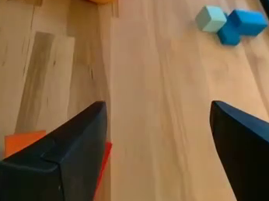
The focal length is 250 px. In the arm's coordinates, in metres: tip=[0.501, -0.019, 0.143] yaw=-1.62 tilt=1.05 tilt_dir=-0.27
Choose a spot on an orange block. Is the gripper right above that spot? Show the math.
Orange block: at (22, 139)
Spot straight below the gripper: (91, 185)
Offset right in the image ~ -0.062 m
Offset up in the image ~ 0.023 m
Image right, in the arm's axes = (cos(yaw), sin(yaw)) = (cos(-1.62), sin(-1.62)) = (-0.049, -0.999)
Image up, in the arm's axes = (-sin(yaw), cos(yaw)) = (0.999, -0.049)
Move = offset right * image right + offset up * image up = -0.062 * (-0.049, -0.999) + 0.023 * (0.999, -0.049) = (0.026, 0.061) m
New position = tip + move = (0.501, -0.019) + (0.026, 0.061) = (0.527, 0.042) m
Length of the move = sqrt(0.026**2 + 0.061**2) = 0.066 m
Lined up (within 0.02 m)? 0.066 >= 0.02, so no
